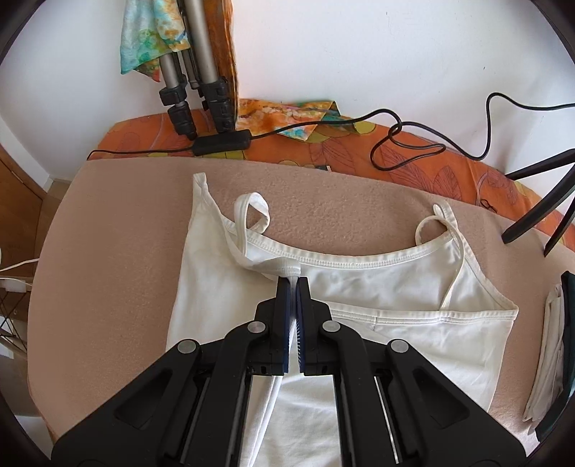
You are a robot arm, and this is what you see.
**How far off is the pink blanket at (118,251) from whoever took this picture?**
Approx. 17.6 cm.

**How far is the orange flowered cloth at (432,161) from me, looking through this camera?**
Approx. 20.6 cm.

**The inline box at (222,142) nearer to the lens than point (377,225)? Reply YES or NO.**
NO.

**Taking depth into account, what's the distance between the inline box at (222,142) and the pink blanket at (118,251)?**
Approx. 15.9 cm.

